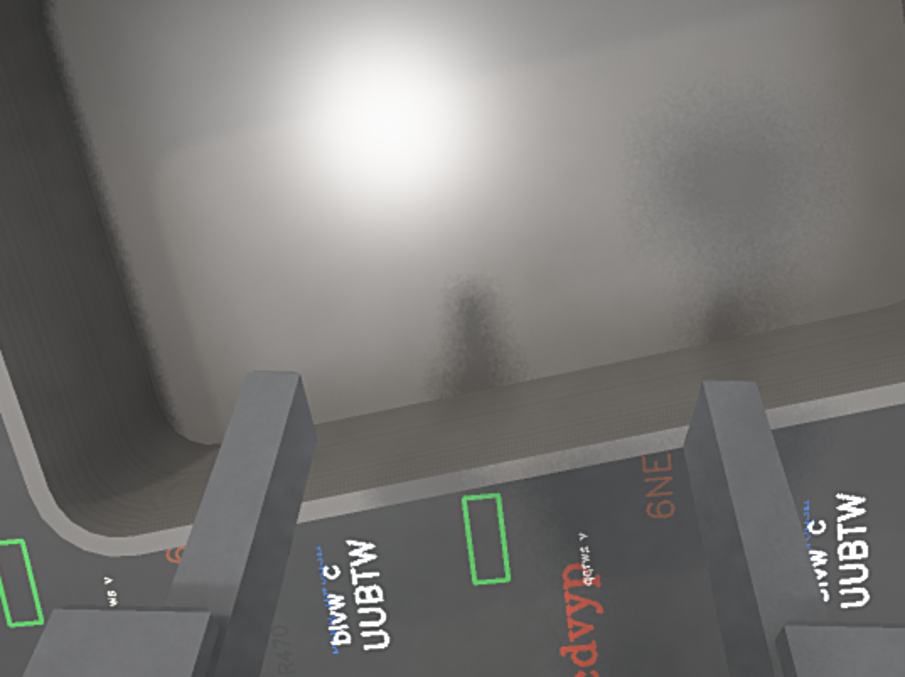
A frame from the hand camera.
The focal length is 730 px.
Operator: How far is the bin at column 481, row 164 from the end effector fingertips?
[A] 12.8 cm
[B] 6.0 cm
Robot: [A]
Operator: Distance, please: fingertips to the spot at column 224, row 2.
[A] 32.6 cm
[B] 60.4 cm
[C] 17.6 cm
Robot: [C]
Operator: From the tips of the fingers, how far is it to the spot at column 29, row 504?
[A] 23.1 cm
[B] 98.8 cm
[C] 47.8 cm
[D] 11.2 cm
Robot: [A]
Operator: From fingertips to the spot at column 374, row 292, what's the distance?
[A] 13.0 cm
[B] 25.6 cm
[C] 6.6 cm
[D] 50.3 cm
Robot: [A]
